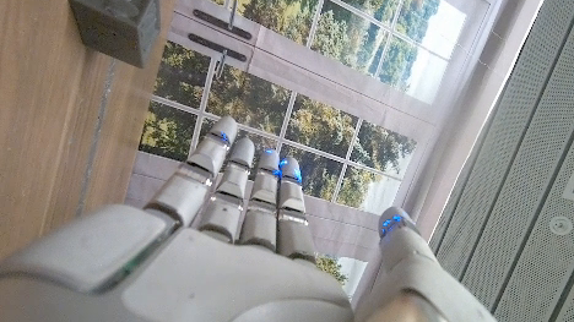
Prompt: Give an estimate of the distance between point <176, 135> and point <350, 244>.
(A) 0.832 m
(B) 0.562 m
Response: B

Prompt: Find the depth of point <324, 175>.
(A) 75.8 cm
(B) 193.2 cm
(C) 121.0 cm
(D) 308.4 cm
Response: A

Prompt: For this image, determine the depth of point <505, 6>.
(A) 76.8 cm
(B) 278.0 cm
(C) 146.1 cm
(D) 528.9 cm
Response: A

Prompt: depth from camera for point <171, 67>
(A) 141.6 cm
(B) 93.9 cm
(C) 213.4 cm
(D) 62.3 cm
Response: D

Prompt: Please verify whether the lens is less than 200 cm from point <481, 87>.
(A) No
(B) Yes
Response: B

